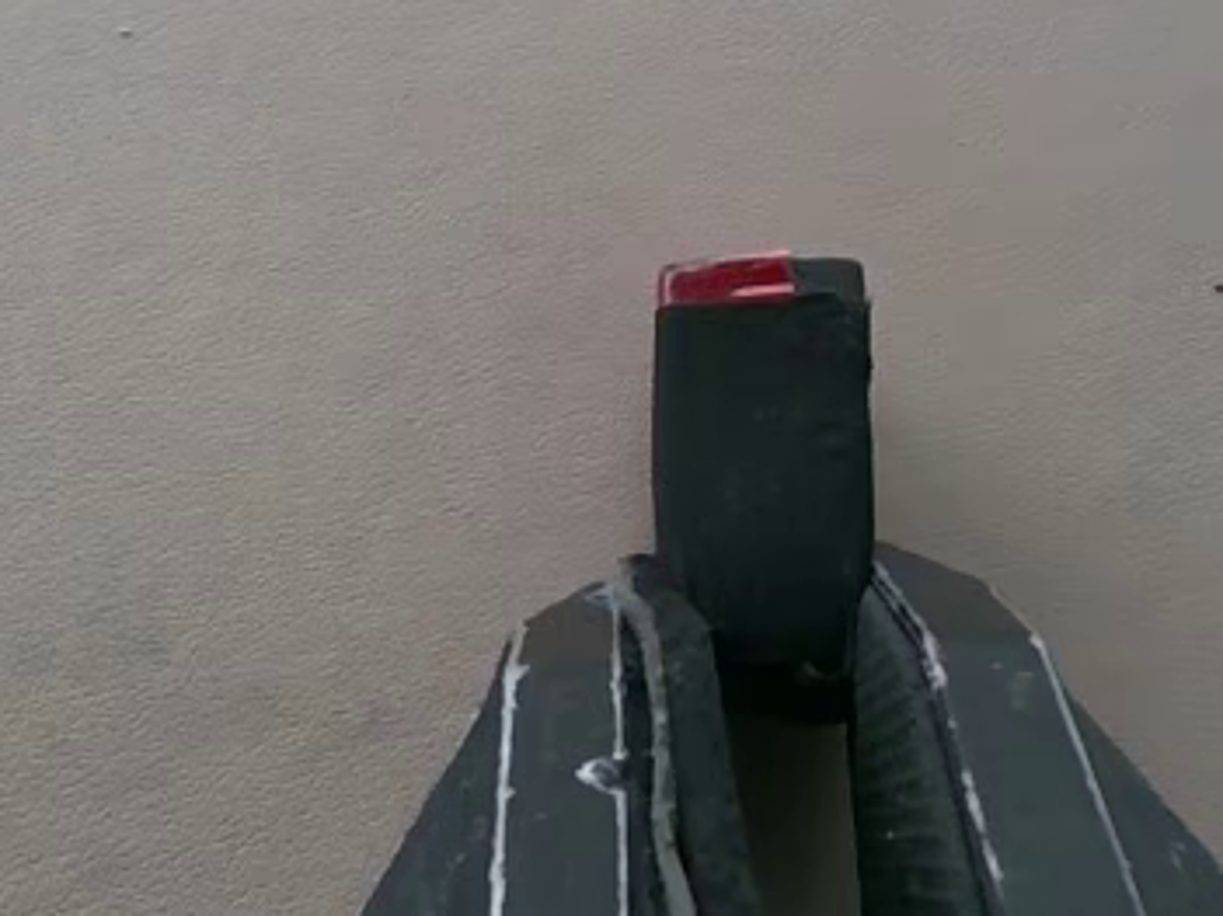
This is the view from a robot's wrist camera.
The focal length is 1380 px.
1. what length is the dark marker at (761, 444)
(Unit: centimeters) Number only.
3.2
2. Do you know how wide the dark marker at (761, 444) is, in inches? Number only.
0.6
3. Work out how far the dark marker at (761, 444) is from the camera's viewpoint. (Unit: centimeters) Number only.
9.4
